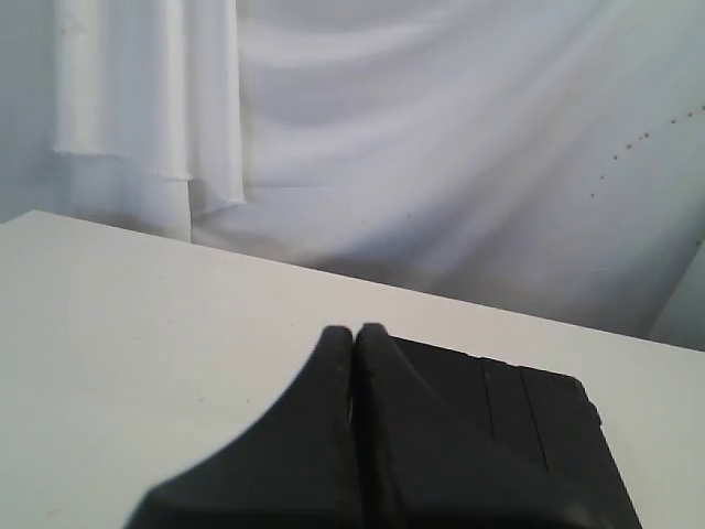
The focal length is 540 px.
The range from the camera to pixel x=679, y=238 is 0.872 metres.
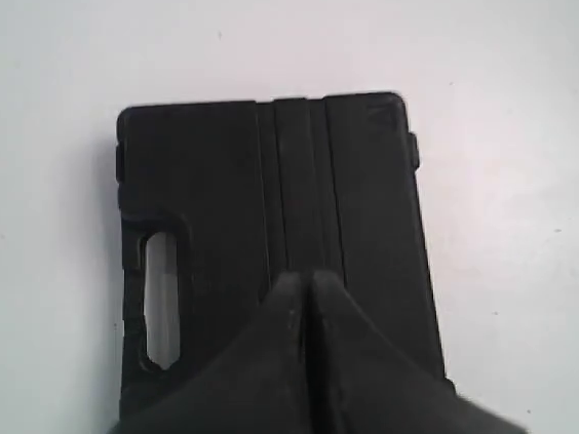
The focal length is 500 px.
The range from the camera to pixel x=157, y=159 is 0.353 metres.
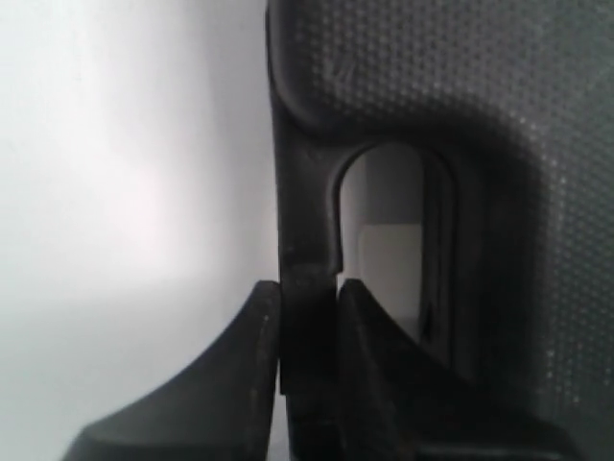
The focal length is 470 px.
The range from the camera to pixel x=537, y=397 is 0.096 metres.
